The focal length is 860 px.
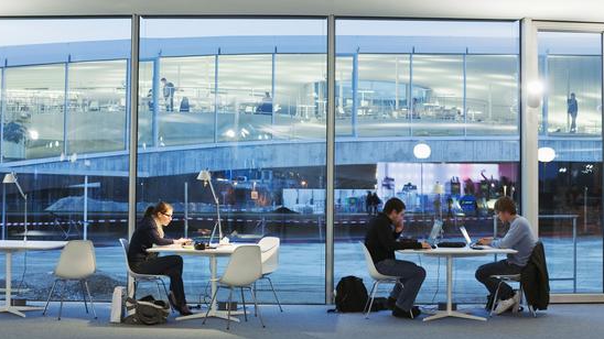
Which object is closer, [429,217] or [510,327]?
[510,327]

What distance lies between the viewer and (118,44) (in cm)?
911

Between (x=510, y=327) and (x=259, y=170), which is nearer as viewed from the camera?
(x=510, y=327)

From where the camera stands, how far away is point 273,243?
8516 millimetres

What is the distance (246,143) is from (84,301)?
229 centimetres

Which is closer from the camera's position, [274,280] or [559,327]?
[559,327]

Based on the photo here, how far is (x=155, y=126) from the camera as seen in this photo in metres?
9.07

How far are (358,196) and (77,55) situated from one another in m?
3.34

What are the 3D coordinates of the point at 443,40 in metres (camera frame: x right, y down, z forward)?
(1.51, -1.38, 9.13)

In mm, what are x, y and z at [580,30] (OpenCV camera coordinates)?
(2953, -1479, 9087)

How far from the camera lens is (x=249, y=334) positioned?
23.0ft

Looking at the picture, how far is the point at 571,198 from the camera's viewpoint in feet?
29.9

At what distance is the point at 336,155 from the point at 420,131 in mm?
928

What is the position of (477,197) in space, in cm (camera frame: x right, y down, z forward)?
(186, 30, 908)

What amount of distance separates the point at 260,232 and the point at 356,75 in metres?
1.94

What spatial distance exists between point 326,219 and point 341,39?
1901 mm

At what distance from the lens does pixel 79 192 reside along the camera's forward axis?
9.04m

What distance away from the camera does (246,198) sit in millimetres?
9014

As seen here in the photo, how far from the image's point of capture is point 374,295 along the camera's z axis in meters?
8.12

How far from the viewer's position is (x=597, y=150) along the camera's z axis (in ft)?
30.0

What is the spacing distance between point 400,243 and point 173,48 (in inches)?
128
